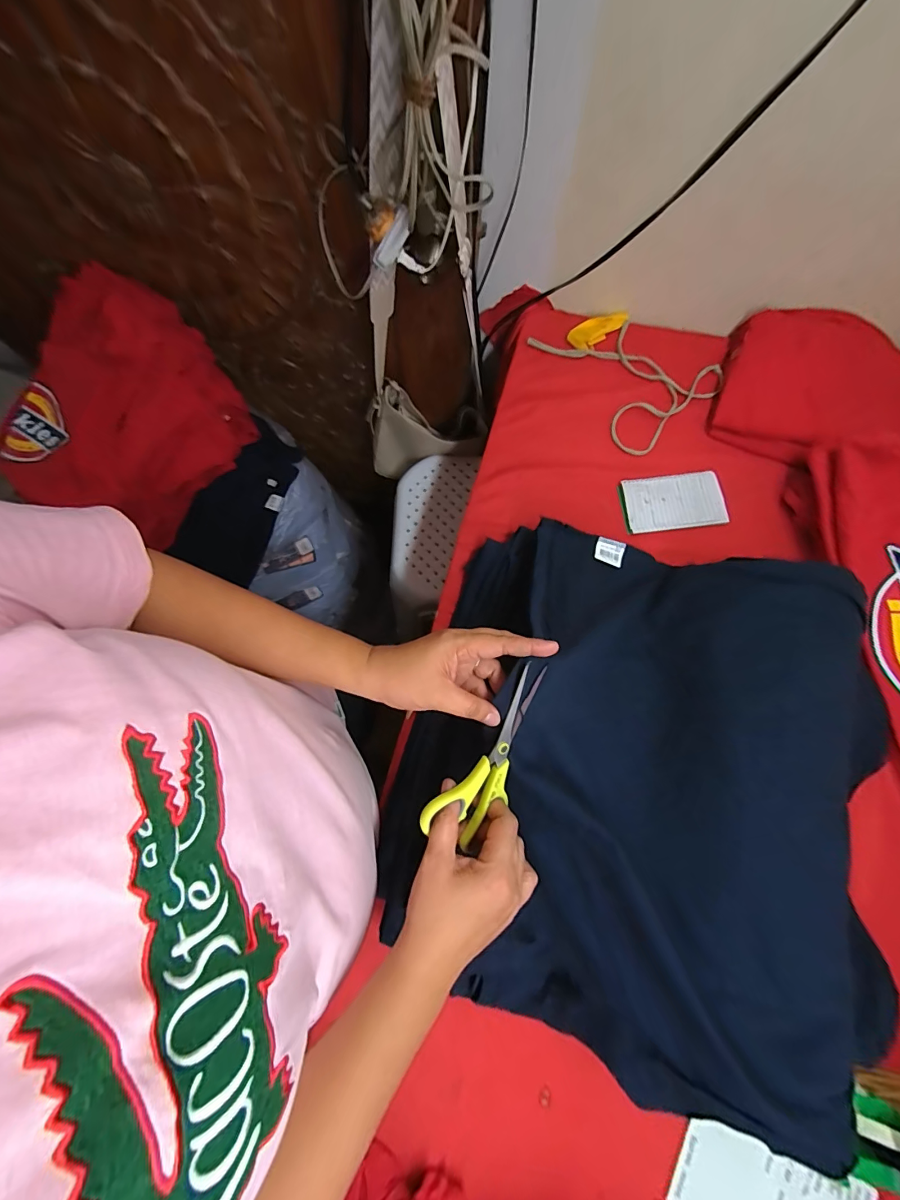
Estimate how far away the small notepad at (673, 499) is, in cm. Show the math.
Opposite edges: (622, 509), (724, 497)
Physical size ≈ 15.0 cm
Size in the image = √((724 − 622)² + (509 − 497)²) = 103 px
Focal length ≈ 420 px
Depth = focal length × physical size ÷ size in the image = 420 × 15.0 ÷ 103 = 61.2 cm
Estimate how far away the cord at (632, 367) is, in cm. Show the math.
Opposite edges: (530, 337), (635, 457)
Physical size ≈ 25.7 cm
Size in the image = √((635 − 530)² + (457 − 337)²) = 159 px
Depth = focal length × physical size ÷ size in the image = 420 × 25.7 ÷ 159 = 67.9 cm
